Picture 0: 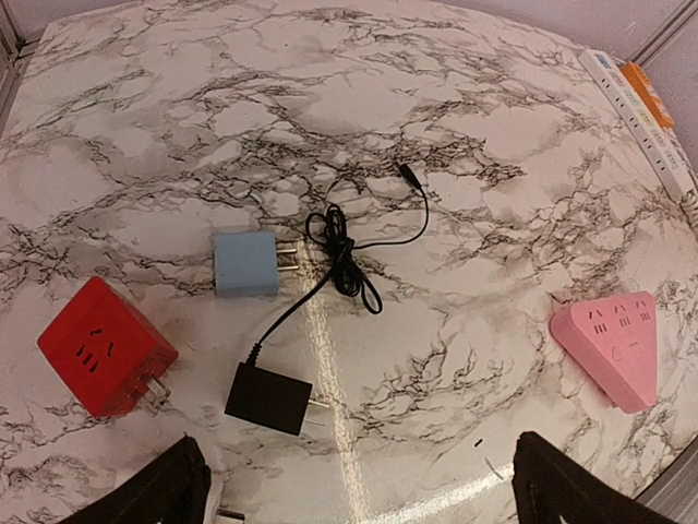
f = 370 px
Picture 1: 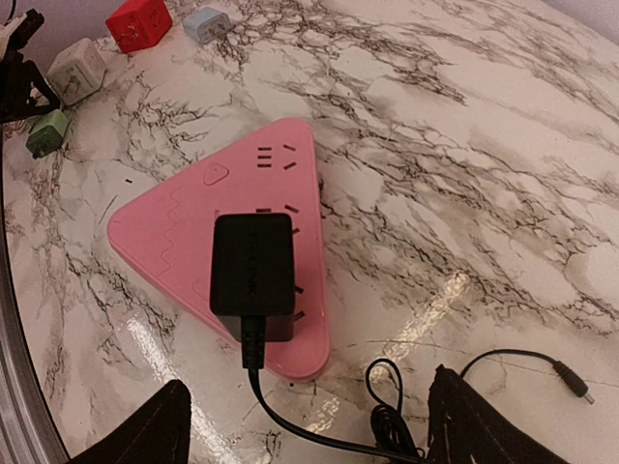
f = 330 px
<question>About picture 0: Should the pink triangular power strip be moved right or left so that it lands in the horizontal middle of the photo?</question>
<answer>left</answer>
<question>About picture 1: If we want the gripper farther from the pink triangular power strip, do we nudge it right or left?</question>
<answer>right</answer>
